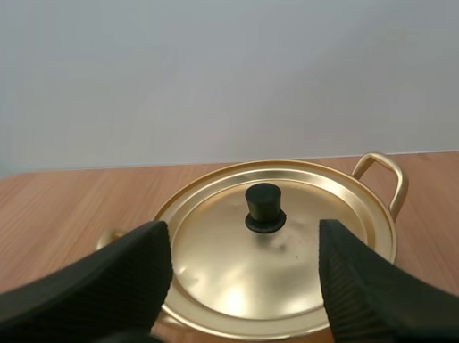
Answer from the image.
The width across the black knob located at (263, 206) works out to 2.1 cm.
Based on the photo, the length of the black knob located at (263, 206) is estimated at 3.3 cm.
